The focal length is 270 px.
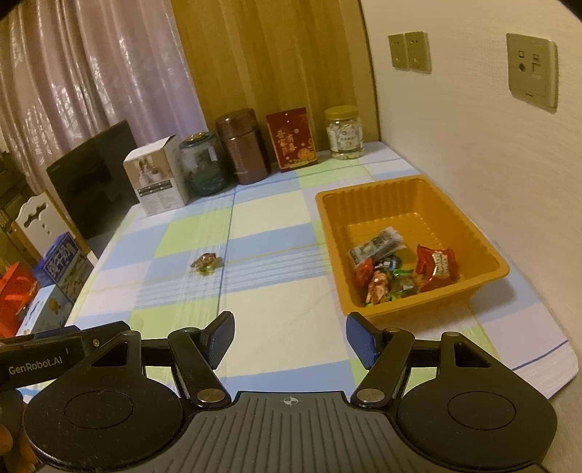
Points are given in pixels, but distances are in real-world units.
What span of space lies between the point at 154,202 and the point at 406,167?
0.685 meters

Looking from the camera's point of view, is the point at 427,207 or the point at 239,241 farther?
the point at 239,241

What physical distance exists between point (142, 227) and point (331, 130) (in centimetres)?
58.1

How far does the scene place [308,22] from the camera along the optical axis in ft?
1.773

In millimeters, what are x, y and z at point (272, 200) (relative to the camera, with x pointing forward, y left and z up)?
(627, 38, 122)

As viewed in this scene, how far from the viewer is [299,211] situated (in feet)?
1.851

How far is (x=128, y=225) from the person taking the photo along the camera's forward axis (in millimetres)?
718

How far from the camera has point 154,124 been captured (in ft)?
4.528

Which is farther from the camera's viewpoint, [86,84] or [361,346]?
[86,84]

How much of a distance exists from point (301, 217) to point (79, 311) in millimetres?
534

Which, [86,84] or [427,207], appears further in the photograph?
[86,84]

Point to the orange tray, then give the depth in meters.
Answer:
(418, 185), 0.448 meters

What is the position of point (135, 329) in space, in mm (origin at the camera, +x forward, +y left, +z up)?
(401, 263, -130)

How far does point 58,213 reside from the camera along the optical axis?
117.0 cm

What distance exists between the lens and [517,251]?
12.20 inches

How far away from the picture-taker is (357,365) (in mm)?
288

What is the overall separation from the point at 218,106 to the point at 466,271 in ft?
2.356

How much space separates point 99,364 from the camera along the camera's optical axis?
63 millimetres
